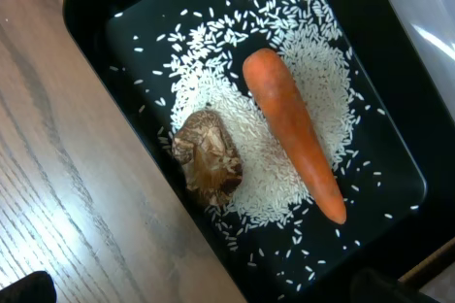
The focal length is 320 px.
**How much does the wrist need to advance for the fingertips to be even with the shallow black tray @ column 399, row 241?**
About 128 mm along the axis.

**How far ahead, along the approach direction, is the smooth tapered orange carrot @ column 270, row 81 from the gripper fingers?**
145 mm.

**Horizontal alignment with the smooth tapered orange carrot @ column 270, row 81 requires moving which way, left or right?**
From what I can see, right.

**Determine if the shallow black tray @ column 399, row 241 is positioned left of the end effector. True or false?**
false

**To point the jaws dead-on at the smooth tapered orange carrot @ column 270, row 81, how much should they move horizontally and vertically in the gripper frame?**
You'd move 44 mm to the right and 36 mm up.

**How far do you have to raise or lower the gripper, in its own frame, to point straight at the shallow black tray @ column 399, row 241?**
For the arm to point straight at the shallow black tray @ column 399, row 241, its up/down shift in the gripper's own frame is 83 mm down.

